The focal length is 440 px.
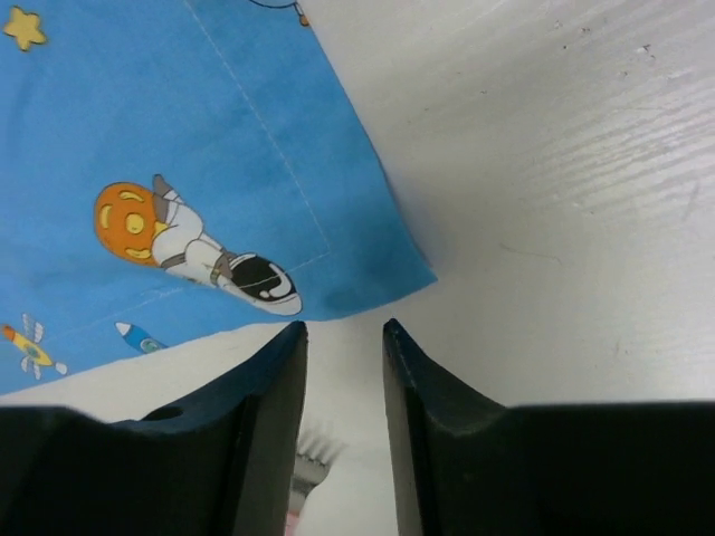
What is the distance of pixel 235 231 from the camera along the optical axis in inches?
6.43

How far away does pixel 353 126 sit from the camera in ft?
0.429

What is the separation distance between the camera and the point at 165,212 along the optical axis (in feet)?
0.543

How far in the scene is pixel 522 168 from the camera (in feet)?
0.414

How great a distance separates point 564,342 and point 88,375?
26.9cm

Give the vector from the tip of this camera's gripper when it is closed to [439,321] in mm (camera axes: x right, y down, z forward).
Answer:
(36, 0, 19)

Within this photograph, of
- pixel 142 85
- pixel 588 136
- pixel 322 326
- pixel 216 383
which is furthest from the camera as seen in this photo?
pixel 322 326

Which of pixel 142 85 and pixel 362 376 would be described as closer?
pixel 142 85

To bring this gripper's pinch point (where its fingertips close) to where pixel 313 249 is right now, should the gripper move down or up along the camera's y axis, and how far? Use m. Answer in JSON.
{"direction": "up", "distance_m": 0.027}

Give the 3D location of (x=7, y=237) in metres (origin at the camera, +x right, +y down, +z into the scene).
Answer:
(-0.166, -0.016, 0.205)

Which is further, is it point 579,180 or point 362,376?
point 362,376

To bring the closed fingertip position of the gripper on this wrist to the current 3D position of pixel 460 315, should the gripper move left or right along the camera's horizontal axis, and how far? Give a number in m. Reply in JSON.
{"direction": "right", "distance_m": 0.043}

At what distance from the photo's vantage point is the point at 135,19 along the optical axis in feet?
0.419

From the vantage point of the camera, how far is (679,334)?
5.67 inches

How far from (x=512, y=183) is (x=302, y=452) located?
0.637ft

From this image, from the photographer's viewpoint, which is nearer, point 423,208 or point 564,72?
point 564,72

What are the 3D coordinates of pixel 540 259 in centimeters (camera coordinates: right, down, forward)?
(5.8, -0.4, 14.1)

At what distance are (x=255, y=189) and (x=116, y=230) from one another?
70mm

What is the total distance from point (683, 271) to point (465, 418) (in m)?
0.104

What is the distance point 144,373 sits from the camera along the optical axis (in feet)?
0.821

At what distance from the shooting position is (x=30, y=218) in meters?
0.190

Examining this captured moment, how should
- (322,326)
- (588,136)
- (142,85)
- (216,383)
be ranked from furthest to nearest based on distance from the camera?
(322,326) > (142,85) > (588,136) > (216,383)

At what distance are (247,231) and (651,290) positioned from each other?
0.137 metres

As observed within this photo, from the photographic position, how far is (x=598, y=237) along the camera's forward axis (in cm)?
13.2

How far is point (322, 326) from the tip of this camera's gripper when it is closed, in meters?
0.039

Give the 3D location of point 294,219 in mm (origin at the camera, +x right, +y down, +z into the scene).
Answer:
(-23, -18, 154)

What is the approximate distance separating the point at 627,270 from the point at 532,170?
45 mm
